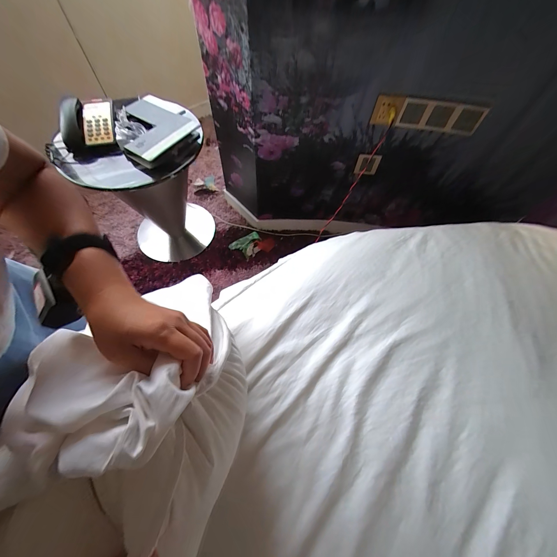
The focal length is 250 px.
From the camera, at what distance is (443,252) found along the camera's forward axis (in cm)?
67.4

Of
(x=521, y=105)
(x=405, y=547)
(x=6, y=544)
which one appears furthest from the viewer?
(x=521, y=105)

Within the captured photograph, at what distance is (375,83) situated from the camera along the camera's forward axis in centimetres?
80.9

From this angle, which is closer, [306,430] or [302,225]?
[306,430]

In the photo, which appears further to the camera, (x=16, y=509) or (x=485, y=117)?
(x=485, y=117)

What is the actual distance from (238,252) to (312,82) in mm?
740

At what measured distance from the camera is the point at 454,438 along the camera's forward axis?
0.477m

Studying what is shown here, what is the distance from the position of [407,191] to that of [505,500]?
1031 mm

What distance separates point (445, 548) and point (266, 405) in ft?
1.153

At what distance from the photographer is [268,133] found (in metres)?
0.876

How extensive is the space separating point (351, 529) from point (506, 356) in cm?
45.6

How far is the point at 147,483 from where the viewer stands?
0.235 metres

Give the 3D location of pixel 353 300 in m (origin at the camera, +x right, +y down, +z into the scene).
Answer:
(0.179, 0.053, 0.603)

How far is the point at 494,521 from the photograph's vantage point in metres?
0.422

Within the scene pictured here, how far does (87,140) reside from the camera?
77.8 cm

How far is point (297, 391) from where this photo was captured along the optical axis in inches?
20.28

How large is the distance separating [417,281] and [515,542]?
0.469 meters

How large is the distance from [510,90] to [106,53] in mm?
1538

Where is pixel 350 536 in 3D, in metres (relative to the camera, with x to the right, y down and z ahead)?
(0.114, 0.408, 0.402)

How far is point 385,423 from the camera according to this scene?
48.4cm

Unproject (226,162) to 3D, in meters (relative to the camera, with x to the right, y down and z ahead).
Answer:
(-0.224, -0.502, 1.100)

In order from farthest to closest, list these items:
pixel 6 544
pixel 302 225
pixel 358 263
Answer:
pixel 302 225 → pixel 358 263 → pixel 6 544

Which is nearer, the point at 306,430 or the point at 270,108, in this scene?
the point at 306,430
